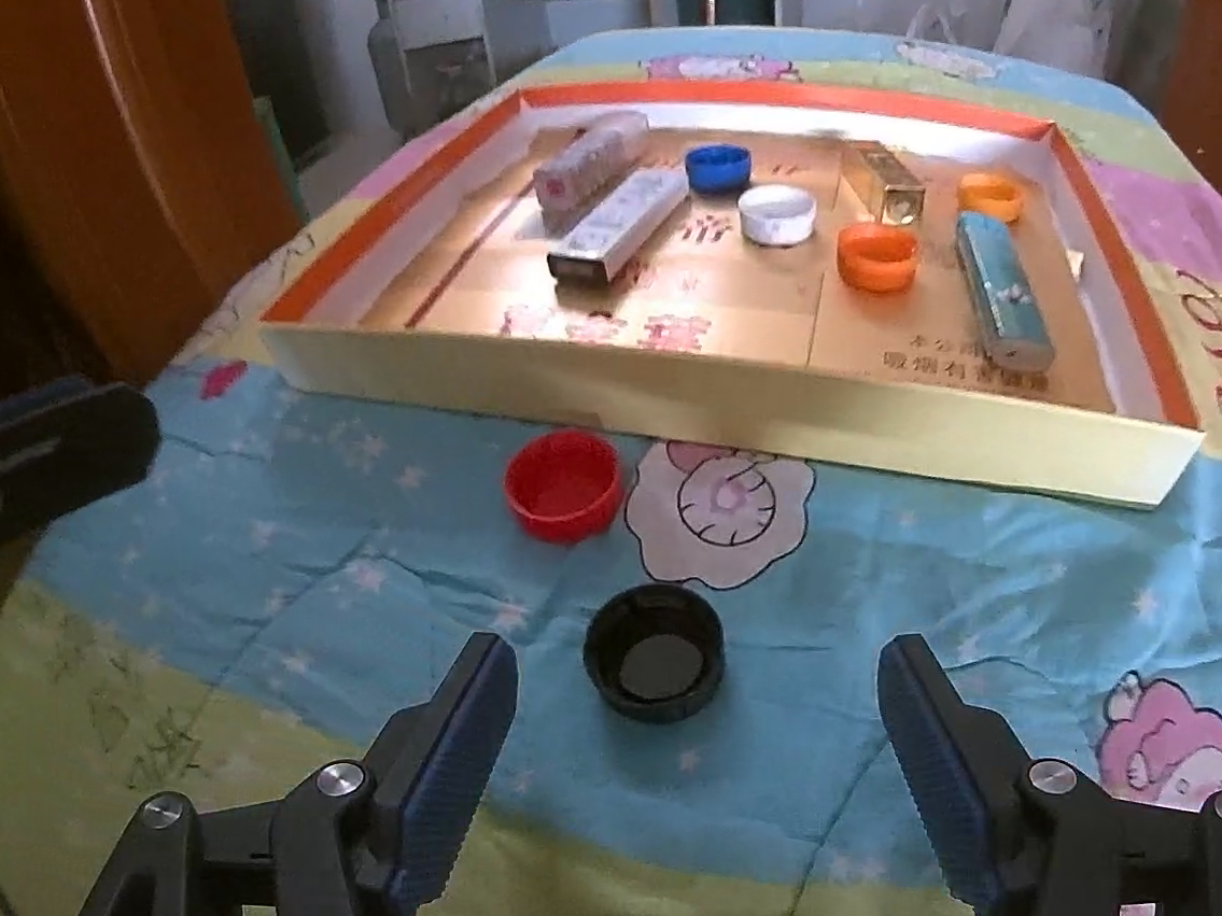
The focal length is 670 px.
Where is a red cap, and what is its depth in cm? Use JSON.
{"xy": [565, 482], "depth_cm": 17.7}
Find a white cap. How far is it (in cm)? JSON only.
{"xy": [777, 213], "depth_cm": 24.2}
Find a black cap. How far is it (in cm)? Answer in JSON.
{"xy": [654, 665], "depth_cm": 14.1}
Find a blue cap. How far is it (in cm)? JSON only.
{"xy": [718, 168], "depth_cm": 27.1}
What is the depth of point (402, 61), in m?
1.626
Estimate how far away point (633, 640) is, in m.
0.144
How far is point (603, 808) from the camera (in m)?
0.123
